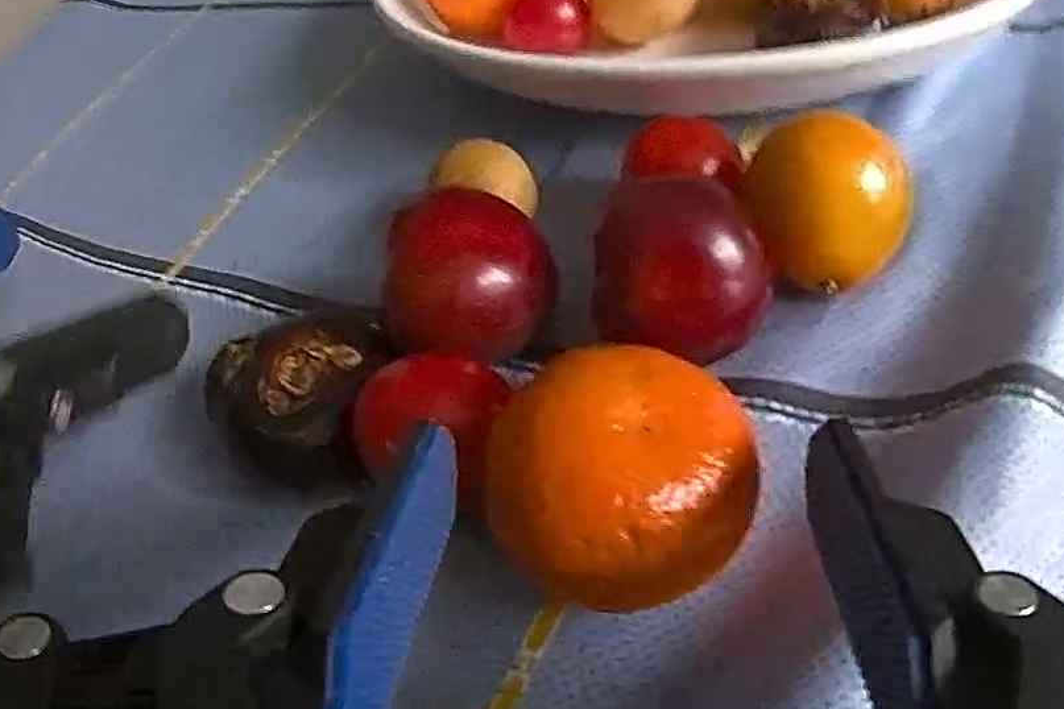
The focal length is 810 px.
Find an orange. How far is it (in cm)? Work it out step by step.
Pixel: (621, 467)
Edge pixels: (484, 479), (758, 479)
Apparent span = 758 − 484 = 274 px
Actual span ≈ 4.3 cm
Depth = focal length × actual span / apparent span = 810 × 4.3 / 274 = 12.7 cm
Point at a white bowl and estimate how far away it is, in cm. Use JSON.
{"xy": [708, 69], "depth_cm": 18.8}
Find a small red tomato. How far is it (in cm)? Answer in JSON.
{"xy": [444, 390], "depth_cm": 14.5}
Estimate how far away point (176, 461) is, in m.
0.171
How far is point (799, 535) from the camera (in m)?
0.140
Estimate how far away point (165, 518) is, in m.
0.160
